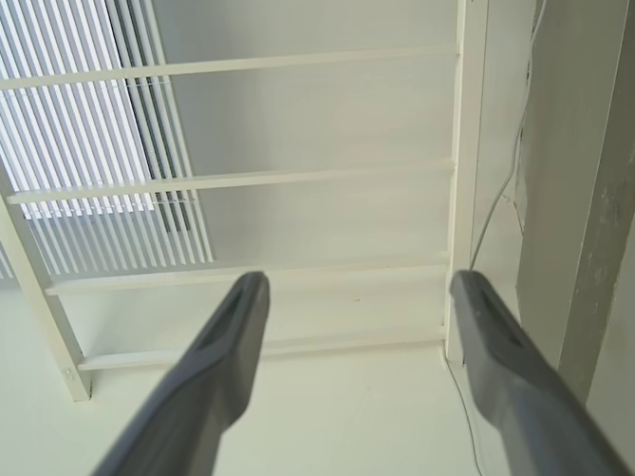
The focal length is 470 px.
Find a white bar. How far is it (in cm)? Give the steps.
Pixel: (436, 165)
Endpoints: (6, 198), (453, 163)
Size in pixels = sqrt((453 - 6)**2 + (198 - 163)**2) = 448 px
Actual size ~ 85.7 cm
Depth = focal length * actual size / size in pixels = 470 * 85.7 / 448 = 89.9 cm
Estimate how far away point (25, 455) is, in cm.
106.3
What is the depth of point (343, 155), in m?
1.079
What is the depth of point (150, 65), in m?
0.850
